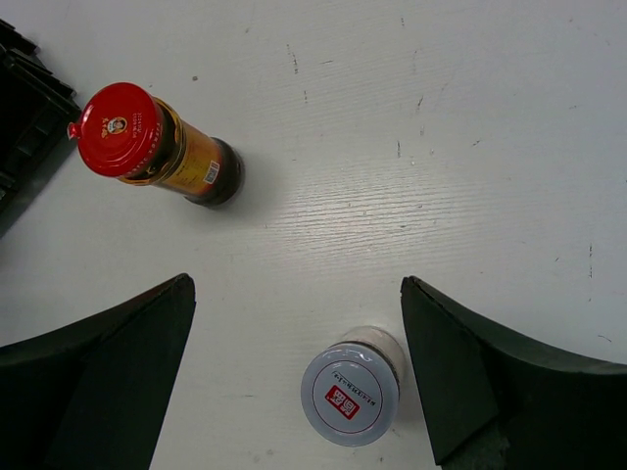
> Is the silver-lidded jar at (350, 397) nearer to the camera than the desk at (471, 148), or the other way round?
The silver-lidded jar
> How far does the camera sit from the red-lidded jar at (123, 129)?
25.3 cm
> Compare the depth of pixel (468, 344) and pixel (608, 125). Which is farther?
Pixel (608, 125)
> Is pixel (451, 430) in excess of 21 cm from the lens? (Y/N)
N
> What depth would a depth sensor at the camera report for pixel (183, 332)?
13.6 cm
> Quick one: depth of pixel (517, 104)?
31.3 cm
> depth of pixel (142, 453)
10.4 cm
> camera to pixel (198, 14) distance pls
40.7 cm
